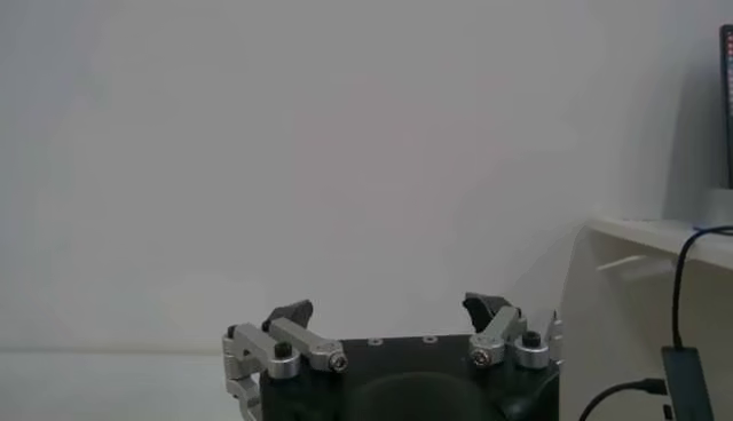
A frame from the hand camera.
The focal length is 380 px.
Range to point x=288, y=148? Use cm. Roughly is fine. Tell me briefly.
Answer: It's 50 cm away.
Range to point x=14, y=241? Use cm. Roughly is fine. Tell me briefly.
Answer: It's 50 cm away.
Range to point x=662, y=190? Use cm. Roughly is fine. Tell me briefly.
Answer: It's 50 cm away.
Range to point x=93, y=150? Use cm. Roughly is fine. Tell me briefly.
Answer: It's 49 cm away.
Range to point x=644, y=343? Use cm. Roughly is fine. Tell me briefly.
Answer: It's 47 cm away.
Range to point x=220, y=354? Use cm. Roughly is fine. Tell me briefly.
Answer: It's 54 cm away.
